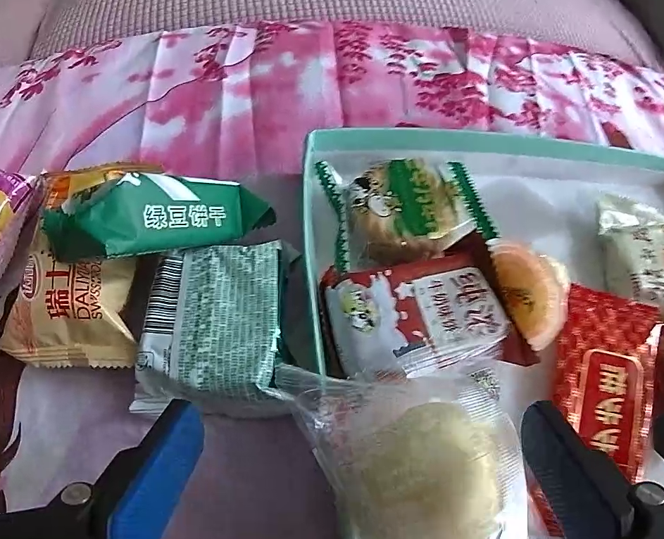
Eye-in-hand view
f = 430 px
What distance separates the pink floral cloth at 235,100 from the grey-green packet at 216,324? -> 15.2 cm
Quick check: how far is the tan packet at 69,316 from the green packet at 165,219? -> 5.3 cm
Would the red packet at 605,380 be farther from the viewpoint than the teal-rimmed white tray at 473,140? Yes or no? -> no
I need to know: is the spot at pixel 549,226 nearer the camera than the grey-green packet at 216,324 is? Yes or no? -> no
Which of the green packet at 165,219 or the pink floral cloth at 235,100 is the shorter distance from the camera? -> the green packet
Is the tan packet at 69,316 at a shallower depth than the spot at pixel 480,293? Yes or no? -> yes
